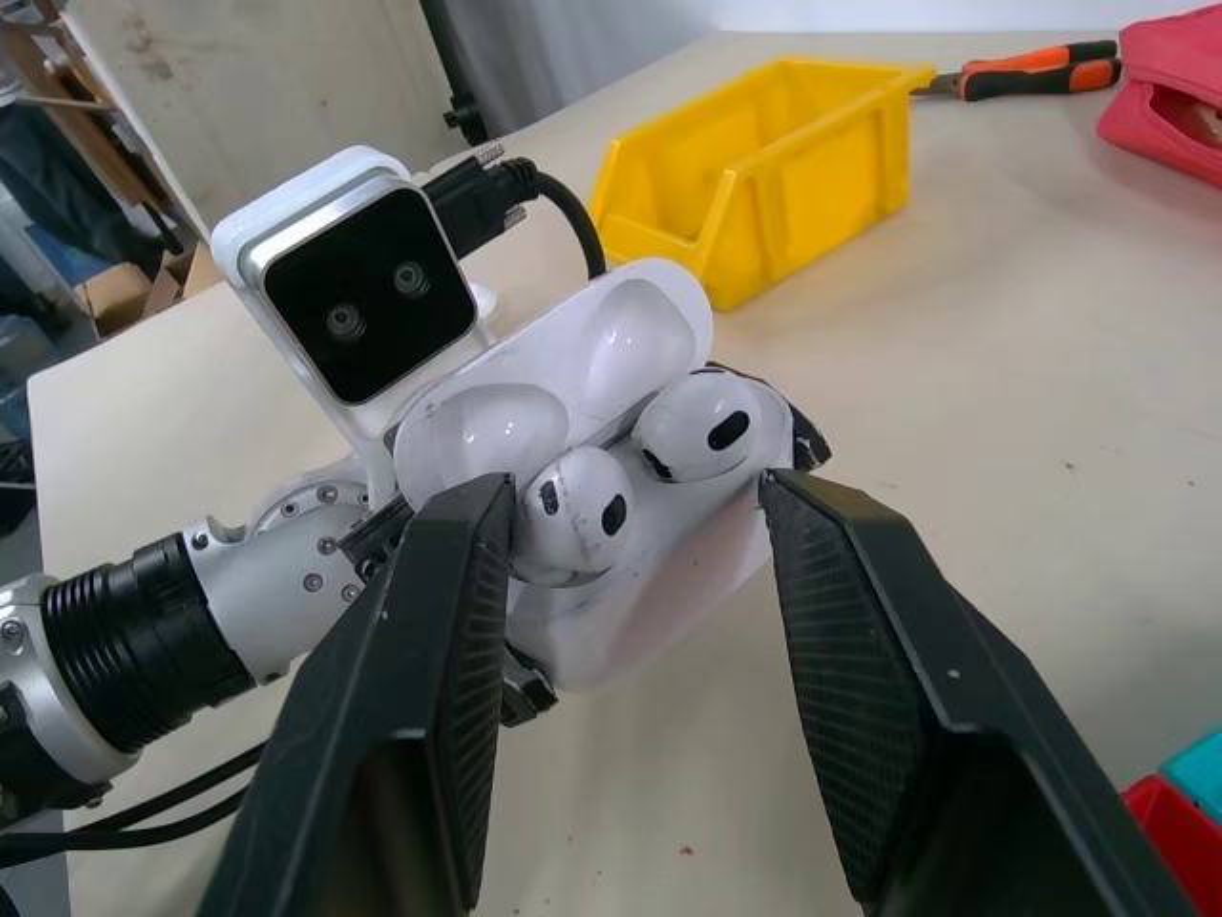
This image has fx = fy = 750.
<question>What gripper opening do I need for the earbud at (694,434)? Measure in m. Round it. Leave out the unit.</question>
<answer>0.02</answer>
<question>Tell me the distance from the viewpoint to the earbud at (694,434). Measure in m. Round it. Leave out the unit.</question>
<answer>0.11</answer>
